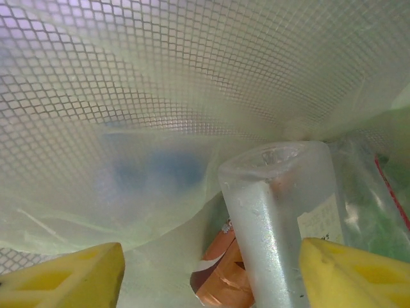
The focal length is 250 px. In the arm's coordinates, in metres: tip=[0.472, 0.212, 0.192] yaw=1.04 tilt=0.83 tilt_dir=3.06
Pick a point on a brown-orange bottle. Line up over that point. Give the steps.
Brown-orange bottle: at (221, 282)
Spot straight below the gripper: (257, 243)
Error right in the picture ≈ -0.047 m
Error up in the picture ≈ -0.034 m
Picture right, in the arm's axes = (cos(yaw), sin(yaw)) = (cos(1.04), sin(1.04)) = (0.506, 0.862)
Picture up, in the arm's axes = (-sin(yaw), cos(yaw)) = (-0.862, 0.506)
Move = error right · picture right + error up · picture up = -0.047 · (0.506, 0.862) + (-0.034) · (-0.862, 0.506) = (0.006, -0.058) m
New position = tip + move = (0.472, 0.212) + (0.006, -0.058) = (0.478, 0.154) m
Distance to move = √(0.006² + (-0.058)²) = 0.058 m
Already lined up (within 0.02 m)? 0.058 ≥ 0.02, so no
